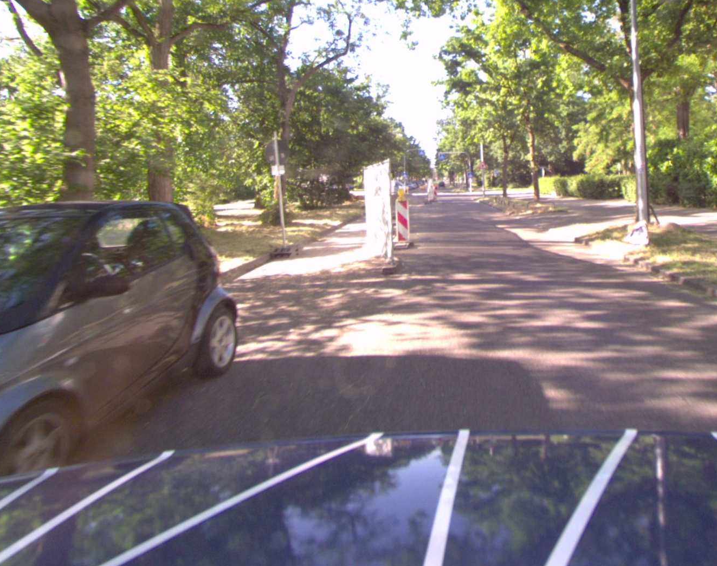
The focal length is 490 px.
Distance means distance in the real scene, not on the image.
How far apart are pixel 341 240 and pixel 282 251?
299cm

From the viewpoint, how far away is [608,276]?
8210mm

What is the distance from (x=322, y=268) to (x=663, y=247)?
7.27m

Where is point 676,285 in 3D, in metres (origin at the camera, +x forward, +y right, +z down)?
(6.87, 4.83, 0.12)

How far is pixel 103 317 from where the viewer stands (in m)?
3.25

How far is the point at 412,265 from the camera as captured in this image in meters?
10.3

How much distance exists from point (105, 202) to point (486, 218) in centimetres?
1583

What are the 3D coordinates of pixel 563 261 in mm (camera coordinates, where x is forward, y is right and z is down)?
(9784, 4286, -368)

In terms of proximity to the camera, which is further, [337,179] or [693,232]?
[337,179]

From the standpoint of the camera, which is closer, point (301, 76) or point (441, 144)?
point (301, 76)

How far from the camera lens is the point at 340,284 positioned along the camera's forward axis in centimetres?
899

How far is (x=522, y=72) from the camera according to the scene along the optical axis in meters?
19.4

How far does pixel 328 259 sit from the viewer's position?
12.0 metres

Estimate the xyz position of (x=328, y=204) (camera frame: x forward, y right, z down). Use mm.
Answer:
(31885, -1720, -4955)

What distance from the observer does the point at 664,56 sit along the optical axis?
8640 millimetres

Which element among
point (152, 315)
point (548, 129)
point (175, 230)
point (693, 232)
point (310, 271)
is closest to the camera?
point (152, 315)

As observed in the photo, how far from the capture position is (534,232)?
1550cm

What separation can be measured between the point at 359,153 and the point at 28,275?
88.6 ft

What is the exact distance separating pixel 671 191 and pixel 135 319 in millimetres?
21165

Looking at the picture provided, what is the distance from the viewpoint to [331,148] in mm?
29883

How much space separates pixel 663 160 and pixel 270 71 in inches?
713

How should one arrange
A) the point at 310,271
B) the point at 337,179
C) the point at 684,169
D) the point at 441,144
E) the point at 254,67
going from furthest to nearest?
the point at 441,144, the point at 337,179, the point at 254,67, the point at 684,169, the point at 310,271

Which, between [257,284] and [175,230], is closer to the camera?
[175,230]
